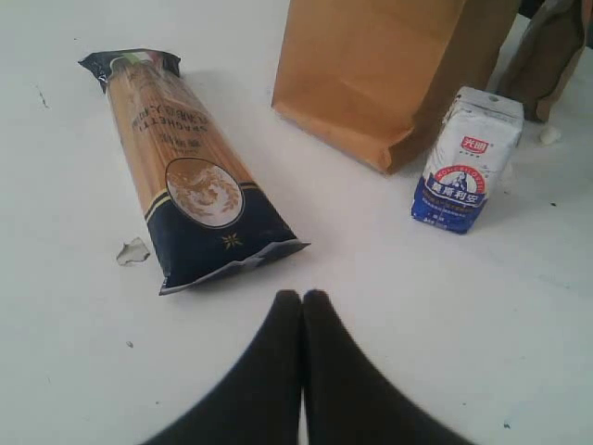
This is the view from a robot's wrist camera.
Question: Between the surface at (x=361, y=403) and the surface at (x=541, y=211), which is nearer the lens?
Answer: The surface at (x=361, y=403).

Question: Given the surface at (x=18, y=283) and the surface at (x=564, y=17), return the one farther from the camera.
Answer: The surface at (x=564, y=17).

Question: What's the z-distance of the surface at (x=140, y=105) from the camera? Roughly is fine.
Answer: 0.38 meters.

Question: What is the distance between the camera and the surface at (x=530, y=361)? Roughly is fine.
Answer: 0.28 meters.

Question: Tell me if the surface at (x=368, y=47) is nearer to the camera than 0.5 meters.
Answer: Yep.

